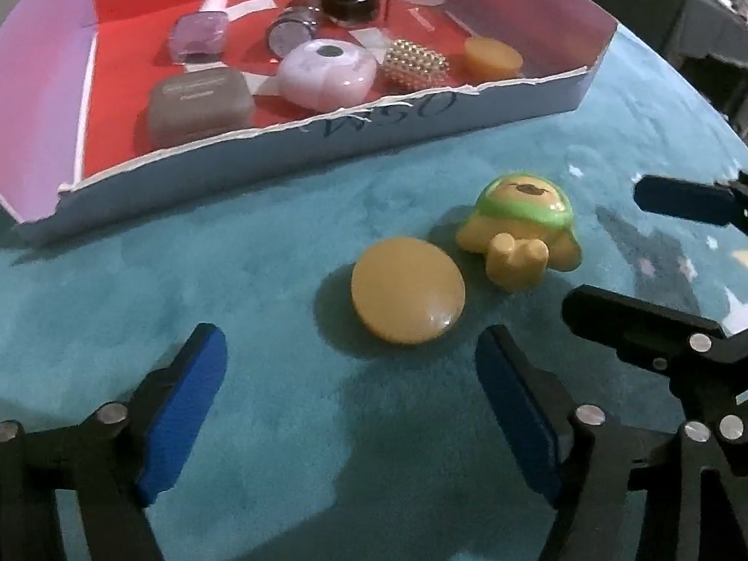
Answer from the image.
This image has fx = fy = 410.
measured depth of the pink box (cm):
12.9
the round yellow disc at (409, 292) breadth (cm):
3.7
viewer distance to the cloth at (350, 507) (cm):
10.0
